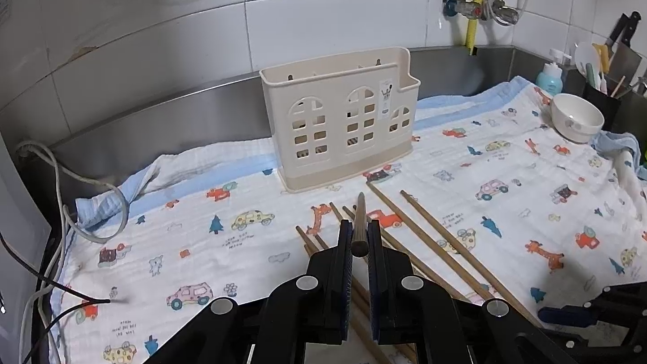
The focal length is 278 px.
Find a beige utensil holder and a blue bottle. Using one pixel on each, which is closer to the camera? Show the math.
Beige utensil holder: pixel (340, 124), depth: about 30.7 cm
Blue bottle: pixel (550, 78), depth: about 50.2 cm
Compare the depths: 30.7 < 50.2
Closer: beige utensil holder
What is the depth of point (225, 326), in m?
0.056
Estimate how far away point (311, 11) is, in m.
0.369
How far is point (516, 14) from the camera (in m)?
0.465
